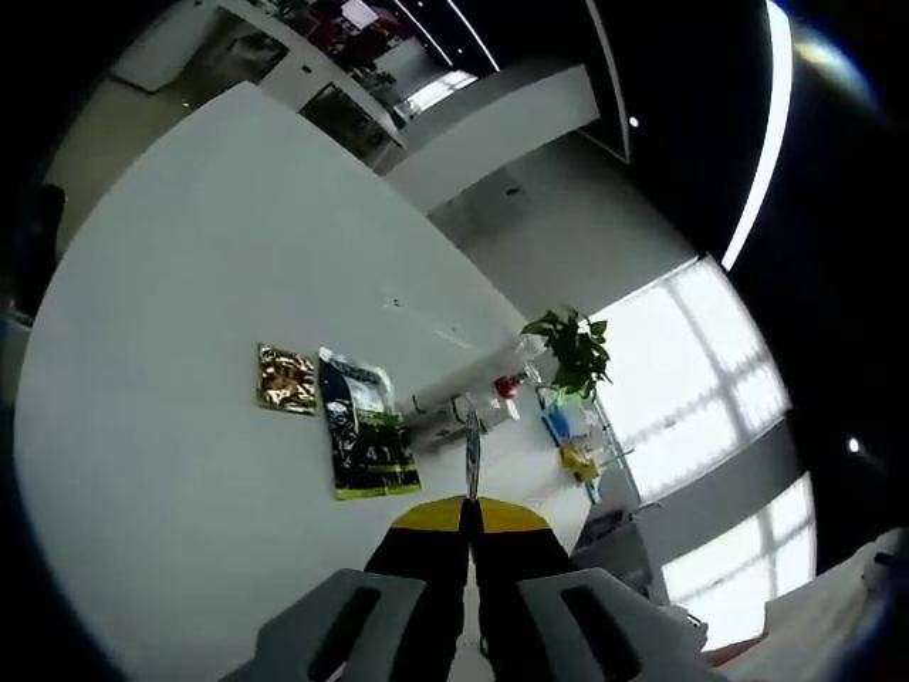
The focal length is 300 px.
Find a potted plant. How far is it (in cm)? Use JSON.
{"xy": [575, 340], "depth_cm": 108.9}
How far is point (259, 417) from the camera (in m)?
0.192
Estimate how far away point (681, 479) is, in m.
1.925
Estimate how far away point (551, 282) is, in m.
2.665
